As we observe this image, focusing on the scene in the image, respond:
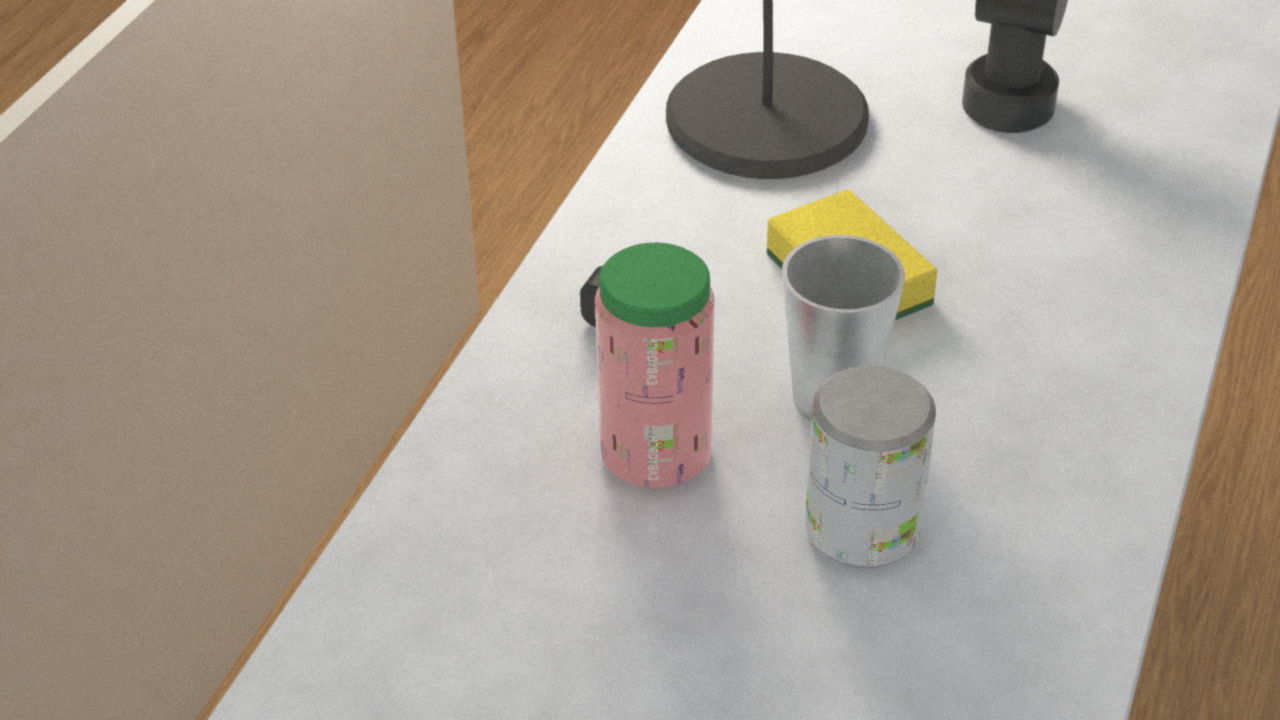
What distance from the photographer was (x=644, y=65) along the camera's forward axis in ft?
9.014

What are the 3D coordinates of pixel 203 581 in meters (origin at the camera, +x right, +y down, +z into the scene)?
(-0.415, 0.211, 1.843)

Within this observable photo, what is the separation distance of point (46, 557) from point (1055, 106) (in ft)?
2.940

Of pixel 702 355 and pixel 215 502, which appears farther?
pixel 215 502

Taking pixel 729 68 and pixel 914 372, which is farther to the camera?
pixel 729 68

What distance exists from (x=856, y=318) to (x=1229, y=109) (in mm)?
522

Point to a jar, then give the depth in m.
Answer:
(655,364), 1.186 m

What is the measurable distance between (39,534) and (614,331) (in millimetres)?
621

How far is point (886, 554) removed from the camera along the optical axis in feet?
3.939

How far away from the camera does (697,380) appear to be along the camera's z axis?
1.209 meters

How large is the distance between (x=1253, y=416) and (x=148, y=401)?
4.062ft

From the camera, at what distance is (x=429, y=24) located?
2.024 m

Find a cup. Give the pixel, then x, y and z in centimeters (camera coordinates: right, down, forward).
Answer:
[832,330], at (12.3, -1.9, 123.7)

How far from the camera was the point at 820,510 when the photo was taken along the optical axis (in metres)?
1.195

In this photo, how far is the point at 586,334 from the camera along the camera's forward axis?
1.380 m

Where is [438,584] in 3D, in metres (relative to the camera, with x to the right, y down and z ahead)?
(-0.125, 0.140, 1.205)

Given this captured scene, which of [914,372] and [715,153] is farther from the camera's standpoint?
[715,153]

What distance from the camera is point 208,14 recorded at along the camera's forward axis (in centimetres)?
161.1

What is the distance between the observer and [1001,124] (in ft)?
5.082
